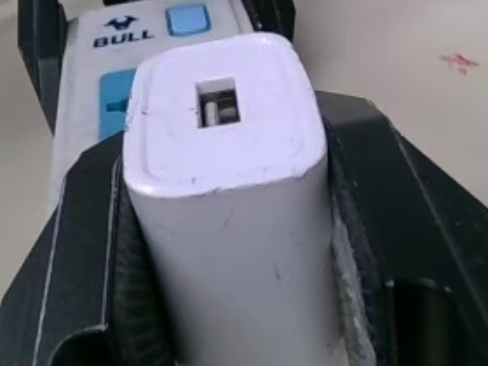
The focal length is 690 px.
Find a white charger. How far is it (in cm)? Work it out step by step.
Pixel: (227, 196)
Endpoints: (151, 257), (331, 234)
Size in pixels = sqrt((331 - 151)^2 + (257 - 234)^2) = 181 px
Physical size: about 2.0 cm
Distance = focal length * physical size / size in pixels = 690 * 2.0 / 181 = 7.6 cm
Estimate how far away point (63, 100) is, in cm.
18.6
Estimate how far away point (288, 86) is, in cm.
8.3
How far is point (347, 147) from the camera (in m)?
0.077
